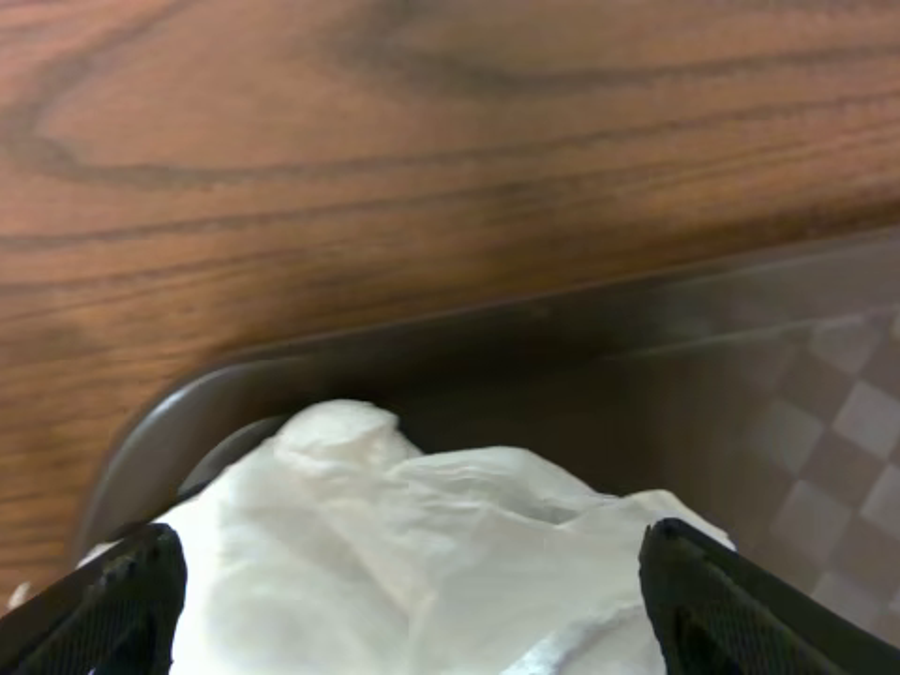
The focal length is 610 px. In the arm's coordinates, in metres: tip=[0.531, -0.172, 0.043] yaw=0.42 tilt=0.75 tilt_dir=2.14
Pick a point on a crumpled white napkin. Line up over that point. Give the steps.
Crumpled white napkin: pixel (428, 535)
Going straight down, the gripper lands at: (431, 542)
Gap right in the image ≈ -0.001 m
Gap up in the image ≈ 0.002 m
Image right, in the arm's axes = (cos(yaw), sin(yaw)) = (cos(0.42), sin(0.42)) = (0.913, 0.408)
Image up, in the arm's axes = (-sin(yaw), cos(yaw)) = (-0.408, 0.913)
Move = gap right × image right + gap up × image up = -0.001 × (0.913, 0.408) + 0.002 × (-0.408, 0.913) = (-0.002, 0.001) m
New position = tip + move = (0.531, -0.172) + (-0.002, 0.001) = (0.529, -0.171) m
Distance to move = √((-0.002)² + 0.001²) = 0.002 m
Lined up before moving (within 0.02 m)? 0.002 < 0.02, so yes
